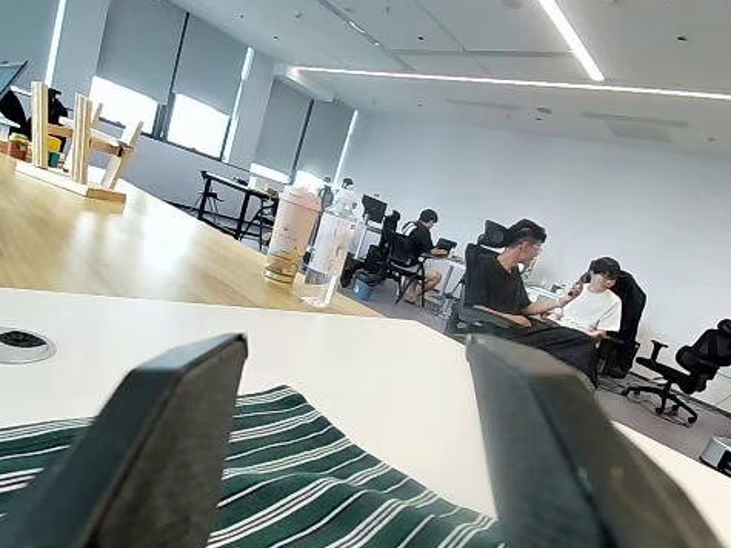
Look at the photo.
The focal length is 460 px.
Point [254, 533] and point [211, 267]: which one is nearer to the camera?
point [254, 533]
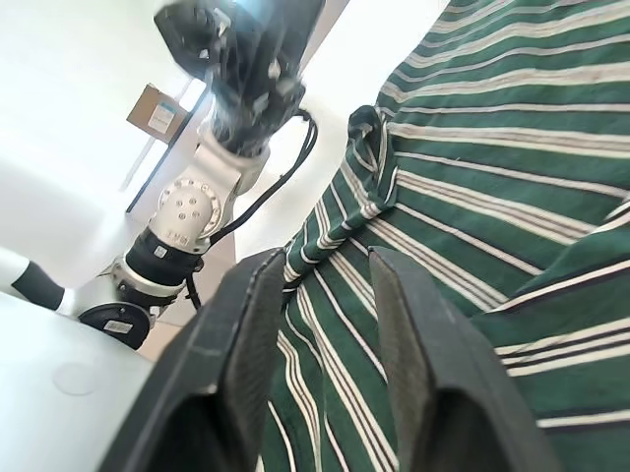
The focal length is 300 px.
Point [436, 42] and point [507, 133]: which one is nearer to the camera?
point [507, 133]
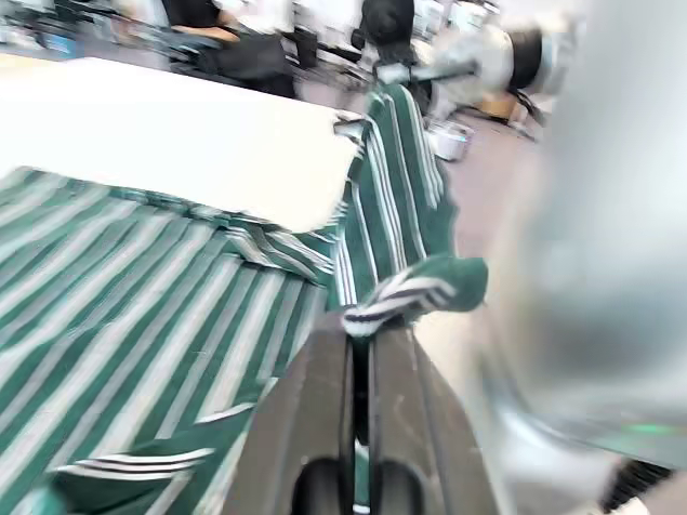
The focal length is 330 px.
Point [316, 245] and point [295, 298]: which one is nearer to the camera?
point [295, 298]
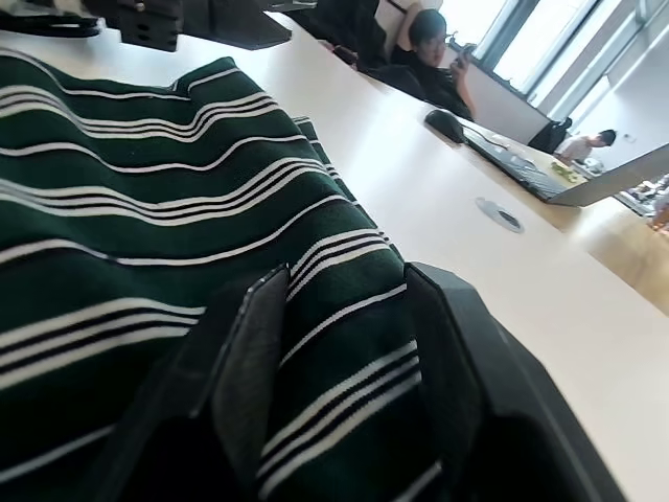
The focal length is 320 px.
Point [229, 351] and point [400, 302]: which one is nearer to the camera?
point [229, 351]
